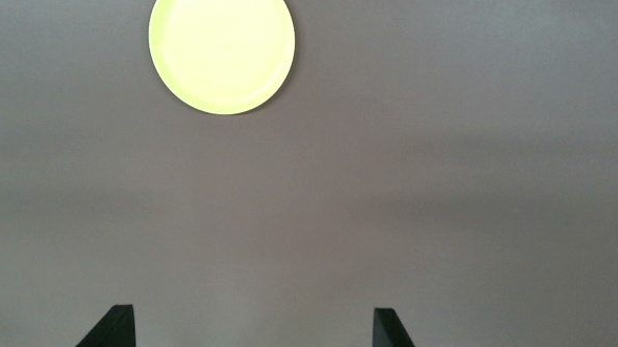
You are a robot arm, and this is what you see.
Please estimate the fingertips' distance from the yellow plate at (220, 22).
[A] 0.99 meters
[B] 0.66 meters
[C] 0.44 meters
[D] 0.29 meters
[C]
